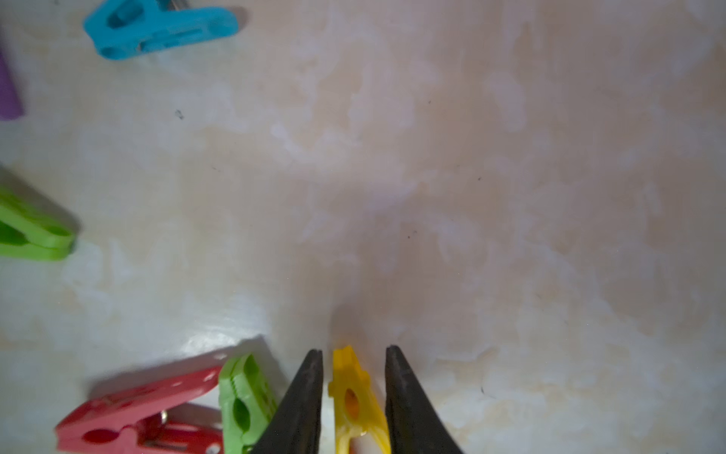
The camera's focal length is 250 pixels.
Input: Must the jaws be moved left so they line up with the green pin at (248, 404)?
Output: yep
